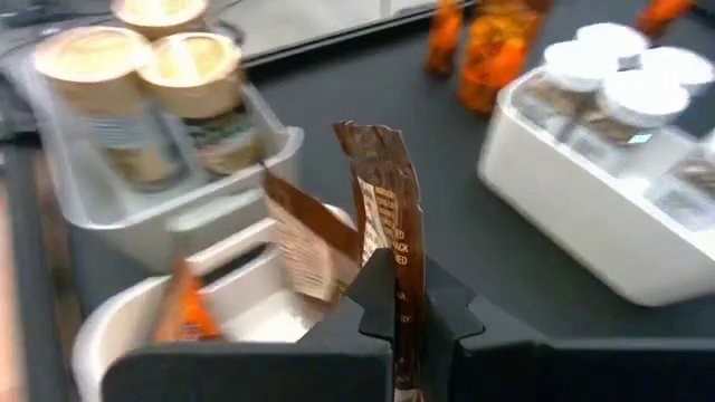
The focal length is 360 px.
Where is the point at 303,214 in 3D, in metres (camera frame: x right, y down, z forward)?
(-0.026, 0.005, 0.166)

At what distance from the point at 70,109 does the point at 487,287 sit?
31.6 cm

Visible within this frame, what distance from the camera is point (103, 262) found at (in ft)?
0.847

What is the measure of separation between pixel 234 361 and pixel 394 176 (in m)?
0.061

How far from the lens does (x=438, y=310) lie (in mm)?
67

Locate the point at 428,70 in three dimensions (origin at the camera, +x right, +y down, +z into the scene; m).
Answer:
(0.079, -0.156, 0.420)

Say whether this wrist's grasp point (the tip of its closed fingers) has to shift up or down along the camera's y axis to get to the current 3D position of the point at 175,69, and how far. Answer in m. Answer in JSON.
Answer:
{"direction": "up", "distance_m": 0.103}

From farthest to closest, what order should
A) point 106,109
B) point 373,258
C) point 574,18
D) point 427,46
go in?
point 574,18 > point 427,46 > point 106,109 > point 373,258

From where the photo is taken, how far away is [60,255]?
0.260 metres

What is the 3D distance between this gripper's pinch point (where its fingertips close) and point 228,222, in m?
0.172

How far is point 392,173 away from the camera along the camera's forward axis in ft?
0.290

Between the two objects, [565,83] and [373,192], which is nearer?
[373,192]

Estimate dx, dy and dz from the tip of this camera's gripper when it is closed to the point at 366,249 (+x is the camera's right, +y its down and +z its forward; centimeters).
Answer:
(-0.8, -0.4, 0.9)

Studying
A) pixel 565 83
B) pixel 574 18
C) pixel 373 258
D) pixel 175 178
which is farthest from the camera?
pixel 574 18

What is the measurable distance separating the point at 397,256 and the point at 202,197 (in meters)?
0.175

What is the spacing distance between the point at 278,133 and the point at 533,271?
0.742 feet

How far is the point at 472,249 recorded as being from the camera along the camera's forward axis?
0.975 feet

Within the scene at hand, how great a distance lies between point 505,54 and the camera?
0.330 meters

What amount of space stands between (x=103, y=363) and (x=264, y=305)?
0.335 ft

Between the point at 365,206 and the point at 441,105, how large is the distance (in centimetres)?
31.5

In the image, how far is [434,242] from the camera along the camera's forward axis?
0.297 m

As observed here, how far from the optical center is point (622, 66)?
0.270m

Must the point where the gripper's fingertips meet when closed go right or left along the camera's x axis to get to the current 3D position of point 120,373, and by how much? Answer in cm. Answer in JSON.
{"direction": "left", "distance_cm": 3.4}

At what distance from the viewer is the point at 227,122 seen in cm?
25.2

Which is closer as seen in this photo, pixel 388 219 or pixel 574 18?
pixel 388 219

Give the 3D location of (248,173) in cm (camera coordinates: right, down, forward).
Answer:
(-7.4, -2.1, 24.1)

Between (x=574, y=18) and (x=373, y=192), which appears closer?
(x=373, y=192)
